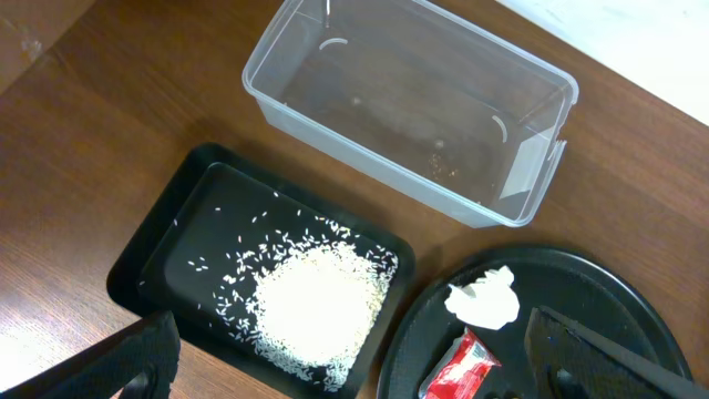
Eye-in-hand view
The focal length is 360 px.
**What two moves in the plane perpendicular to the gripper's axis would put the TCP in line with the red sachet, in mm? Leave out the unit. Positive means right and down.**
[106, 270]

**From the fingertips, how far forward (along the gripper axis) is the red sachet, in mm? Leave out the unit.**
189

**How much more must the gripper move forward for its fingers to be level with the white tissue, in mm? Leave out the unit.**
223

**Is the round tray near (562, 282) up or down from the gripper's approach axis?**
down

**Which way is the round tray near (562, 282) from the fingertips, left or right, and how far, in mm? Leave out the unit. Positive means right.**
249

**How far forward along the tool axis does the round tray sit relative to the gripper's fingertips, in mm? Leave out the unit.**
275

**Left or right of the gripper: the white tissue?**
right

